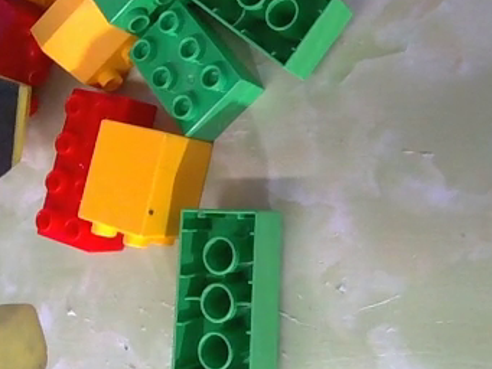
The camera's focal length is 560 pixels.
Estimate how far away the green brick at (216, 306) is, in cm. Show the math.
Real size ≈ 3.6 cm
Edge pixels: (176, 305), (278, 310)
Apparent size = √((278 − 176)² + (310 − 305)²) = 102 px
Distance from the camera = focal length × real size / apparent size = 560 × 3.6 / 102 = 19.8 cm
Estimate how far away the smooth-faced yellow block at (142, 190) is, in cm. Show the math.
Real size ≈ 4.2 cm
Edge pixels: (129, 244), (157, 132)
Apparent size = √((157 − 129)² + (244 − 132)²) = 115 px
Distance from the camera = focal length × real size / apparent size = 560 × 4.2 / 115 = 20.5 cm
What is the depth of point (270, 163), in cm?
21.8
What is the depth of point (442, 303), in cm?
18.4
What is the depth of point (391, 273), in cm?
19.2
